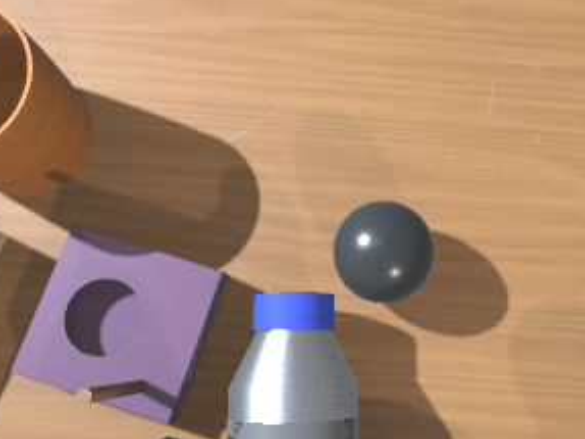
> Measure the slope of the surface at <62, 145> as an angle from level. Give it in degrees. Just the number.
87
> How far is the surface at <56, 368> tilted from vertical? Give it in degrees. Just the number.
90
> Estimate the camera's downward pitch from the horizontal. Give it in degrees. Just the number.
79
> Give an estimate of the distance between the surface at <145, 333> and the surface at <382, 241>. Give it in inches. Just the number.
3.9
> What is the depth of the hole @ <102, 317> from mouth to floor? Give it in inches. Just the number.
0.4
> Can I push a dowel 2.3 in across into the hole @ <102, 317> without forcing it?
no
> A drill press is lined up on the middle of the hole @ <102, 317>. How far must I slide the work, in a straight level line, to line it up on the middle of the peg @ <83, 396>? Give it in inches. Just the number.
1.2
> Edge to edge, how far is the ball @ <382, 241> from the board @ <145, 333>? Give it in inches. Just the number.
1.7
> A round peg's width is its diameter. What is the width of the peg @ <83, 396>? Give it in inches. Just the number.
0.2
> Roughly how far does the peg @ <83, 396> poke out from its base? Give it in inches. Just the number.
2.3
